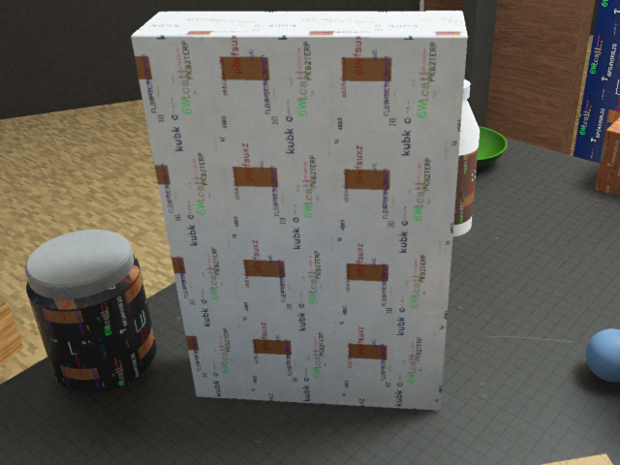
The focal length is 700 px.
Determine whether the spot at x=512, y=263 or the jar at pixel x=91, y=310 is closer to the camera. The jar at pixel x=91, y=310
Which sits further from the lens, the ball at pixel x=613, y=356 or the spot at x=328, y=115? The ball at pixel x=613, y=356
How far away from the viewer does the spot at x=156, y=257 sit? 218.2 centimetres
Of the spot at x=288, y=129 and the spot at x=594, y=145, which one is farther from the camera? The spot at x=594, y=145
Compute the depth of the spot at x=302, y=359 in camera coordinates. 54.2 centimetres
